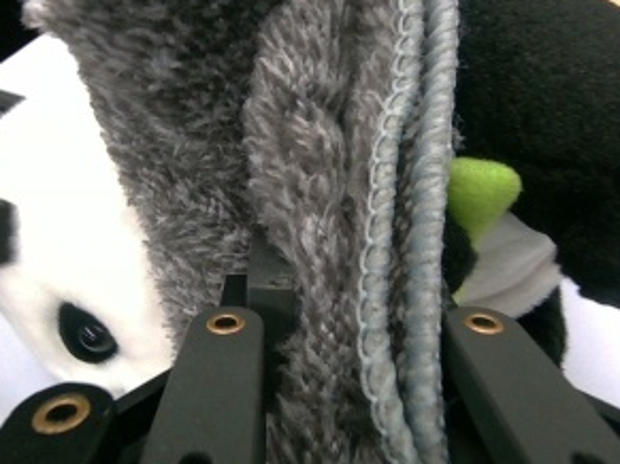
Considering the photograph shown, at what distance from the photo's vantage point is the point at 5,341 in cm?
26.3

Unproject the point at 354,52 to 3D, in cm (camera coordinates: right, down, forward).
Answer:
(0.7, -3.0, 7.7)

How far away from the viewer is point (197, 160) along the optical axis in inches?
3.73

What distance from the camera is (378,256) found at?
2.75 inches

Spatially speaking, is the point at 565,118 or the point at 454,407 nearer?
the point at 454,407

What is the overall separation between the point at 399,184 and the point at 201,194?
0.144 ft

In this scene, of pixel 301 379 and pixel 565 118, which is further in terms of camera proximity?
pixel 565 118

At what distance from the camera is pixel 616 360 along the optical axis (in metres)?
0.193

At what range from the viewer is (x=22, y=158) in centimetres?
14.3

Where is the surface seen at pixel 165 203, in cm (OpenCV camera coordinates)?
(-3.2, -0.6, 9.9)

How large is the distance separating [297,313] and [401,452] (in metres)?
0.026

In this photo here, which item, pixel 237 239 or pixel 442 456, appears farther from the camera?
pixel 237 239

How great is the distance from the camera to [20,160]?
0.142 meters

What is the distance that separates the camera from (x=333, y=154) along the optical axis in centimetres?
7.5

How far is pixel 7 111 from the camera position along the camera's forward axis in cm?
15.5

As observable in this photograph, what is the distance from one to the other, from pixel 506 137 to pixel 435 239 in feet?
0.167

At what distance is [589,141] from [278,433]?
8.8cm

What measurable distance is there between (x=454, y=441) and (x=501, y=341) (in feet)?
0.052

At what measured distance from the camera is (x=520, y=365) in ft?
0.209

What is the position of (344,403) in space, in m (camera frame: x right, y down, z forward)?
(0.005, 0.026, 0.072)

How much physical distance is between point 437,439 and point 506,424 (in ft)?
0.052
